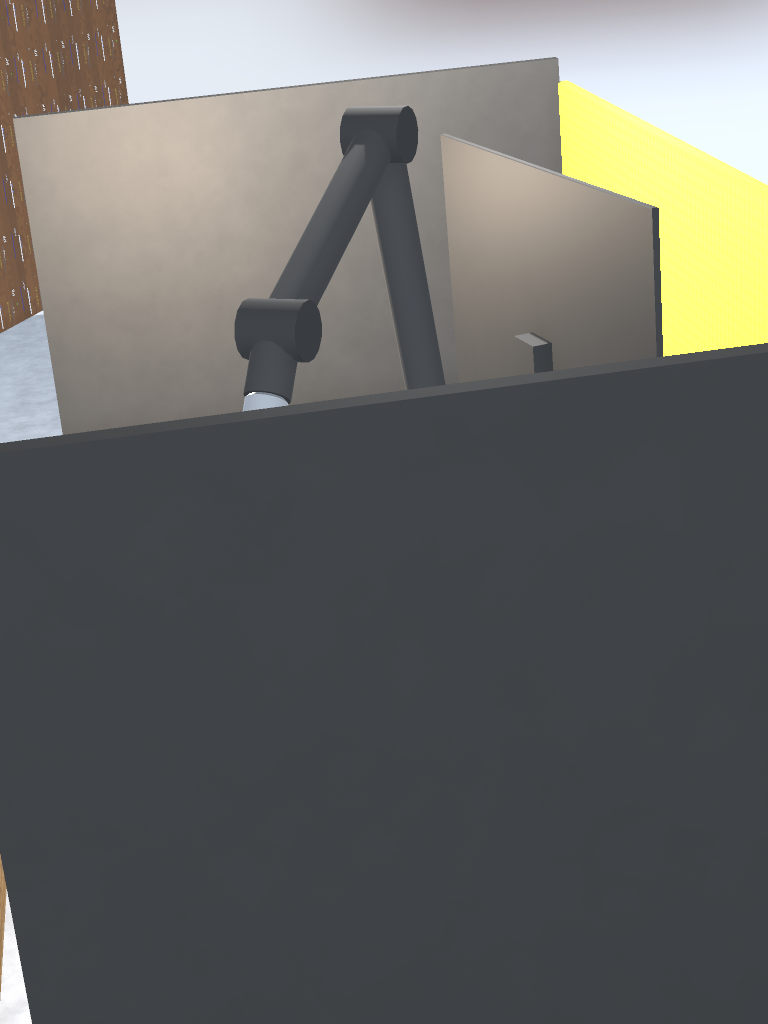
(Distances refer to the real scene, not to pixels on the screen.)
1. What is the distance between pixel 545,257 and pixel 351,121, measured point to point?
0.34 metres
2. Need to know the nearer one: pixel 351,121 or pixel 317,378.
The closer one is pixel 351,121.
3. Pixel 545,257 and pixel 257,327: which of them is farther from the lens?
Pixel 545,257.
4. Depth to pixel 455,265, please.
Close to 2.45 metres.
